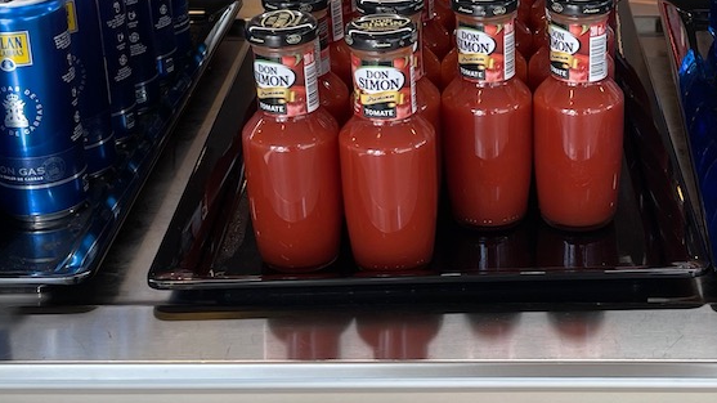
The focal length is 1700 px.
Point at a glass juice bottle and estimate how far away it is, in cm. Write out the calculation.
Location: (291, 148)
Edges: (279, 10), (300, 269)
Size in pixels = sqrt((300 - 279)^2 + (269 - 10)^2) = 260 px
True size: about 15.1 cm
Distance = focal length * true size / size in pixels = 1700 * 15.1 / 260 = 98.7 cm
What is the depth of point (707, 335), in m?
0.976
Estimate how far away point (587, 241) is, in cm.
104.1
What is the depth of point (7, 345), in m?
0.971
